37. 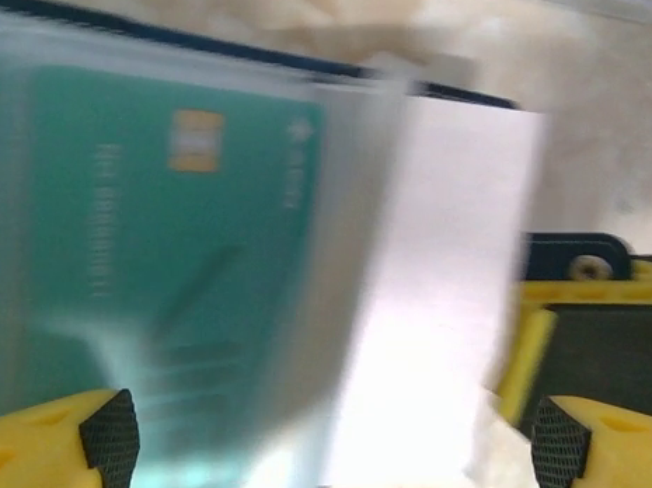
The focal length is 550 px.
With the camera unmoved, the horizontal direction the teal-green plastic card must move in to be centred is right.
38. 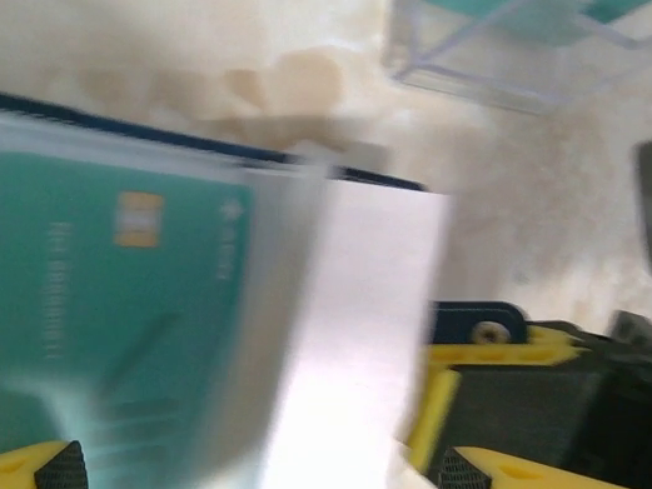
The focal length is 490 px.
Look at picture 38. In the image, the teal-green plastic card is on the left.
